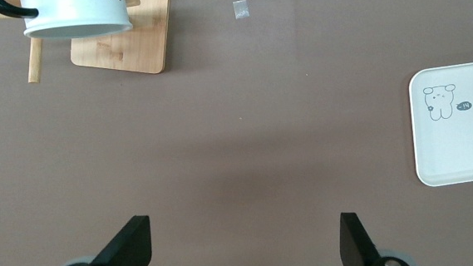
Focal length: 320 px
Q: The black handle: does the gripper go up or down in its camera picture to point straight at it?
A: Up.
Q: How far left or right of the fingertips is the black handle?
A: 188 millimeters left.
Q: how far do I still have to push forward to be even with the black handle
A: 107 millimeters.
